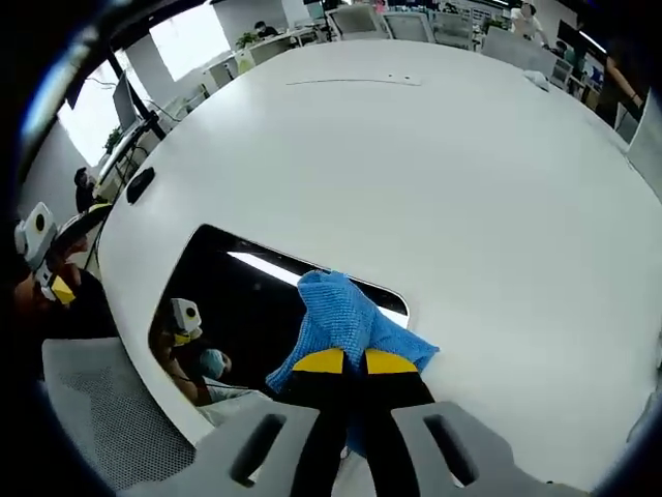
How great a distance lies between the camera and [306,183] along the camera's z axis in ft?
0.68

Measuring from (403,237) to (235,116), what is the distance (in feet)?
1.41

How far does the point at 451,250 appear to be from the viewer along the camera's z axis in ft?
0.49

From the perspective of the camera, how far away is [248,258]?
0.565ft

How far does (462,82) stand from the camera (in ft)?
0.98

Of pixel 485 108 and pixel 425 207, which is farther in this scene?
pixel 485 108

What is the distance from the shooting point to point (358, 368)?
8.9 centimetres

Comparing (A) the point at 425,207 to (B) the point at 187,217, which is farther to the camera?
(B) the point at 187,217

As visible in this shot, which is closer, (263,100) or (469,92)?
(469,92)

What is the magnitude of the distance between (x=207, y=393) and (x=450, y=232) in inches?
9.30

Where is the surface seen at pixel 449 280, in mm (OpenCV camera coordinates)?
(76, 20, 139)

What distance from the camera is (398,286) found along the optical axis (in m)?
0.14

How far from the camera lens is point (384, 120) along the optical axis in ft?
0.79

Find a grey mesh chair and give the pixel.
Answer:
(98, 409)

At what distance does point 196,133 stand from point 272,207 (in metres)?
0.42

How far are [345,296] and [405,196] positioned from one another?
0.375 feet

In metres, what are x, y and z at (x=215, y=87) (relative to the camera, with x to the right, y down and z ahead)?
(-2.336, -3.031, 2.666)

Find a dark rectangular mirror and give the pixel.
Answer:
(233, 290)

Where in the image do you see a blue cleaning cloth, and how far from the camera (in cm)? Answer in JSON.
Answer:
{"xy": [343, 321], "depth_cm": 10.1}

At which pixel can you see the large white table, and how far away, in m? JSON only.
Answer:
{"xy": [434, 155], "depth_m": 0.198}

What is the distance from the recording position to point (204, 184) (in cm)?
25.1
